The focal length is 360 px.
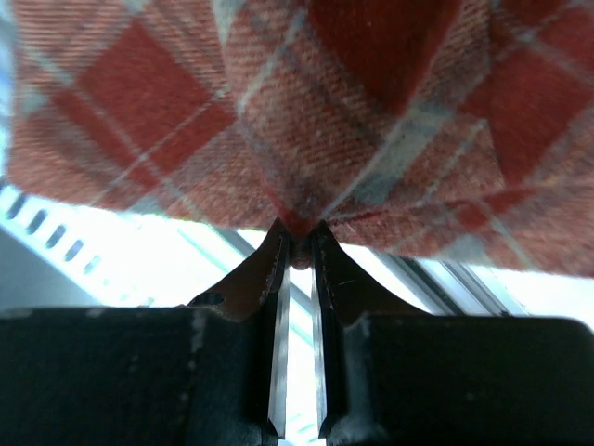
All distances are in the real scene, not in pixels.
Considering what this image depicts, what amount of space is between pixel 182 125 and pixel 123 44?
0.037 metres

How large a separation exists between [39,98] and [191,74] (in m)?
0.064

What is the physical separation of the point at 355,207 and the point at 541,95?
82 millimetres

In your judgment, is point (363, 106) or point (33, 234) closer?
point (363, 106)

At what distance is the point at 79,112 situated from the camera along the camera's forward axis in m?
0.158

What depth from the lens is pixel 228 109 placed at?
158 millimetres

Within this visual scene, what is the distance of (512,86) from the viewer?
0.145 meters

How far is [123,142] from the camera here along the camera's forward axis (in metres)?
0.161

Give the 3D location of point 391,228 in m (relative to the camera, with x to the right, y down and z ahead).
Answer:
(0.041, 0.004, 0.159)

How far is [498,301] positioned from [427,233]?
0.200ft

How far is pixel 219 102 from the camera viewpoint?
15.7 centimetres

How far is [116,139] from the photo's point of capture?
160 millimetres

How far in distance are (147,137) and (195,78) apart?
33 millimetres

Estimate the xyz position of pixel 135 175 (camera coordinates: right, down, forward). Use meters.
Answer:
(-0.069, -0.019, 0.160)

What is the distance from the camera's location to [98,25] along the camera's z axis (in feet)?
0.465

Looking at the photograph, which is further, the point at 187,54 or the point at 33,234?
the point at 33,234

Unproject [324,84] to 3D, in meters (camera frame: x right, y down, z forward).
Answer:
(0.011, -0.051, 0.141)

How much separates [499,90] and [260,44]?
0.096 m

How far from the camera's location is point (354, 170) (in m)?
0.151

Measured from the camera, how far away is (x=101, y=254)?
198mm
